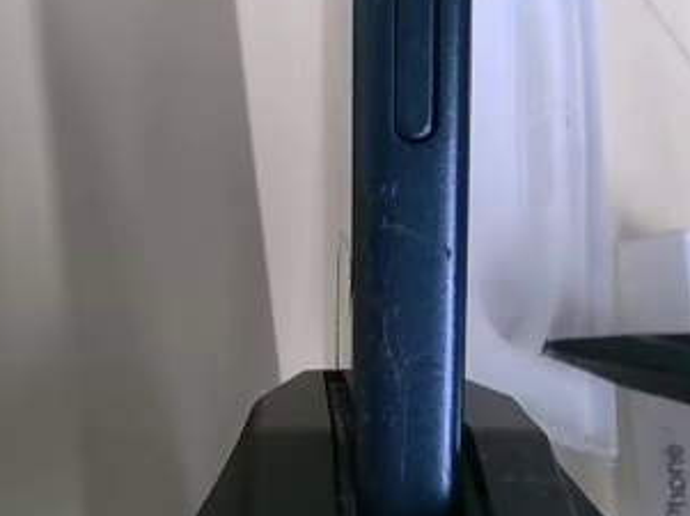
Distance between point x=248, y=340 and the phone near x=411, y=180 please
7.8 cm

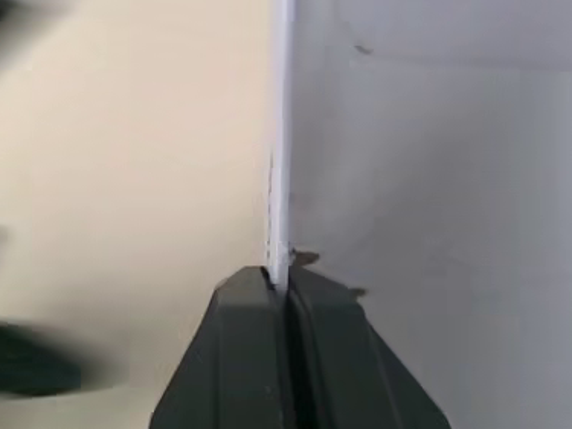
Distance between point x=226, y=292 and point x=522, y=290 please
7.8 cm

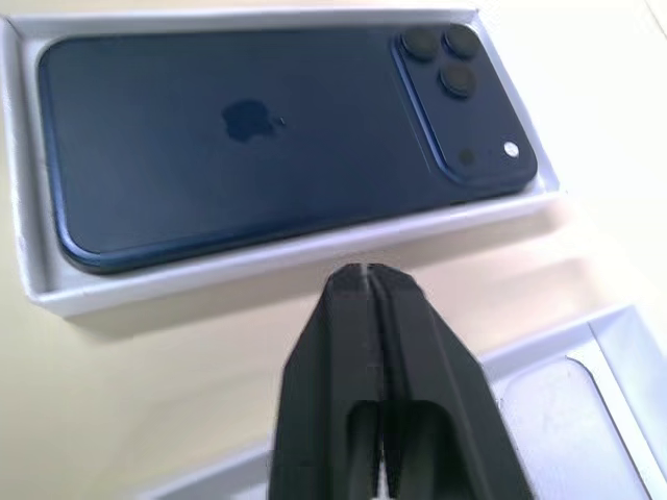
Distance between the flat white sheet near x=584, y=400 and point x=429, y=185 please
9.3 cm

